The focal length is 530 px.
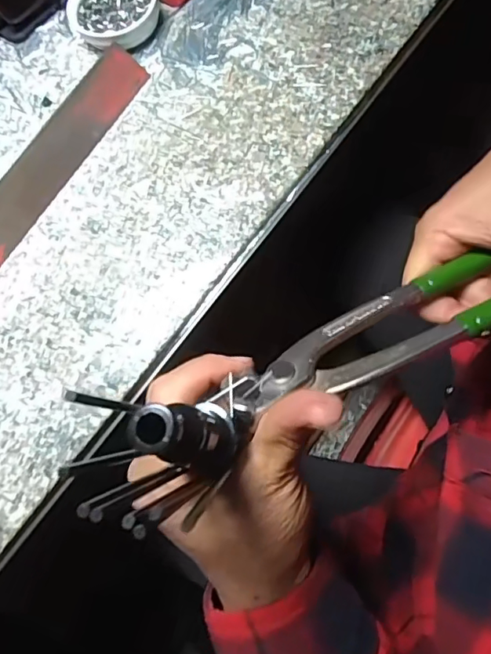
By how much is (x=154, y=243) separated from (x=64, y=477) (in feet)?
0.52

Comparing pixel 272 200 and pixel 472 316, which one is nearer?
pixel 472 316

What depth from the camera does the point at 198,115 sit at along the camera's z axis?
15.35 inches

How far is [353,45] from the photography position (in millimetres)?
387

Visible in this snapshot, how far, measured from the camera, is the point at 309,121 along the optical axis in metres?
0.37

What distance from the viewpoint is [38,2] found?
427mm

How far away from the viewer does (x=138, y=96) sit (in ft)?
1.33

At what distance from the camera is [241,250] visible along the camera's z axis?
35.4 centimetres

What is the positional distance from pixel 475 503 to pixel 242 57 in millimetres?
349

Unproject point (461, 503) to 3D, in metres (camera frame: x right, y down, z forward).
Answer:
(0.105, 0.084, 0.259)

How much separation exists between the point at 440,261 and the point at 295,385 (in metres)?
0.10

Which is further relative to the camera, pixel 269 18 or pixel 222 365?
pixel 269 18

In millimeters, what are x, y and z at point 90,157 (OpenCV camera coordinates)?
(-117, -130, 394)

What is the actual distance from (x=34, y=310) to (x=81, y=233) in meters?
0.06

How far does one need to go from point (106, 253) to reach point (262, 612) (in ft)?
0.79

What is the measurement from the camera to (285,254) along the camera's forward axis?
59.1 centimetres

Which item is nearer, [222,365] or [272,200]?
[222,365]

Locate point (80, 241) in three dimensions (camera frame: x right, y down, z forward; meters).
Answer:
(-0.116, -0.062, 0.375)

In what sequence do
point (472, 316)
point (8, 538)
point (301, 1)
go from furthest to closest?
point (301, 1) > point (8, 538) > point (472, 316)

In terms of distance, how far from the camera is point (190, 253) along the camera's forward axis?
1.175 ft

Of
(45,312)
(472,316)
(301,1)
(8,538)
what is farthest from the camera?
(301,1)

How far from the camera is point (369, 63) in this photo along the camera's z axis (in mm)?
378

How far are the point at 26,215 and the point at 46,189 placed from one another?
2.4cm
